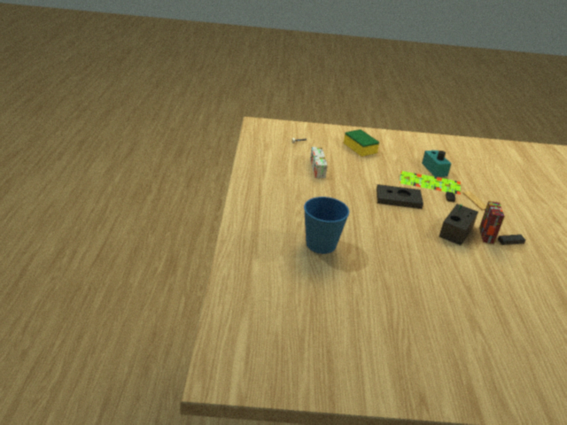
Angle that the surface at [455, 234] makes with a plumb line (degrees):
0 degrees
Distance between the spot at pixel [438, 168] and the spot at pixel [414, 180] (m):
0.072m
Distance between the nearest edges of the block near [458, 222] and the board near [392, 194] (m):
0.068m
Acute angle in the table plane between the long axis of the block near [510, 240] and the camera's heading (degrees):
75 degrees
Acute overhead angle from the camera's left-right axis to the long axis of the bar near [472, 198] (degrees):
71 degrees
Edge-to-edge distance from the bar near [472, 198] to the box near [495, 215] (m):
0.077m
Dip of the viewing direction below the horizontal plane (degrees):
34 degrees
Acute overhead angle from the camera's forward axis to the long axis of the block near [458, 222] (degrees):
30 degrees
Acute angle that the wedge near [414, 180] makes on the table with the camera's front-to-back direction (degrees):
80 degrees
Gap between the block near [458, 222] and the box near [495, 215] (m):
0.011m
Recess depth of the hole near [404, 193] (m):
0.009m
